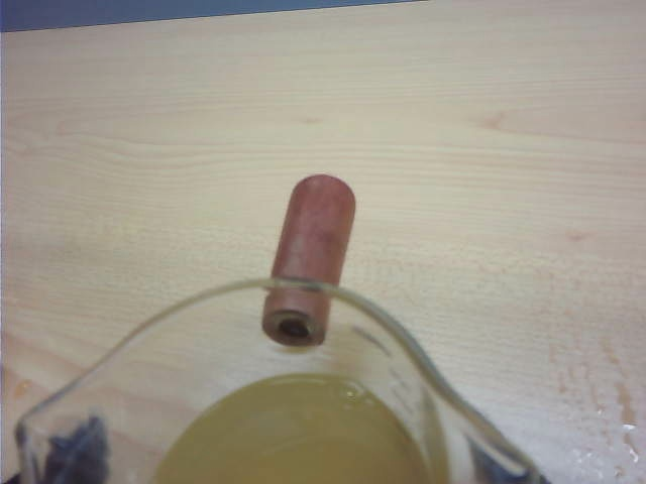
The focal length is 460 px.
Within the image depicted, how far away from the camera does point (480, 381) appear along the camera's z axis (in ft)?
0.405

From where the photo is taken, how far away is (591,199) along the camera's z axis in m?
0.170

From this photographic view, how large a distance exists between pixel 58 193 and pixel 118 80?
14.3 cm

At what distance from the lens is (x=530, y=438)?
0.364 ft

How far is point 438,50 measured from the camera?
11.45 inches

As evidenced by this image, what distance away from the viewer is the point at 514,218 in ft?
0.552

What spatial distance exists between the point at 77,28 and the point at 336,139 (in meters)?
0.387

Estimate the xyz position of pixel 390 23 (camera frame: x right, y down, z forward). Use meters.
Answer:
(0.045, -0.160, 0.340)

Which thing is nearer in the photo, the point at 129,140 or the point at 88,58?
the point at 129,140

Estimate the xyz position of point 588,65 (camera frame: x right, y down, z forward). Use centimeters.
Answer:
(14.0, -9.4, 24.8)

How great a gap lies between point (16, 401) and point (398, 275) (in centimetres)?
12.5

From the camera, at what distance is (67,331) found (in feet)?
0.520

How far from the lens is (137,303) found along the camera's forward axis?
164mm

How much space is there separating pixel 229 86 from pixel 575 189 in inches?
8.49

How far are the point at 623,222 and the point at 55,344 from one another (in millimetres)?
198

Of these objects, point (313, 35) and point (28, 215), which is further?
point (313, 35)

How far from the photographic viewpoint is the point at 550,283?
144 mm

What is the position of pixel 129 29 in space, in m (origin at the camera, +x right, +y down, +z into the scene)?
(-0.187, -0.198, 0.433)

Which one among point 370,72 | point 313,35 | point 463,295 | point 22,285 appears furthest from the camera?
point 313,35

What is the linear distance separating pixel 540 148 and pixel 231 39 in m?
0.268

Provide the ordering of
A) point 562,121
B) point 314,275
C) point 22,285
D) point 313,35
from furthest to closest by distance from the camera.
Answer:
point 313,35 > point 562,121 > point 22,285 > point 314,275

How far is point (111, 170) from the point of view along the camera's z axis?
238 millimetres
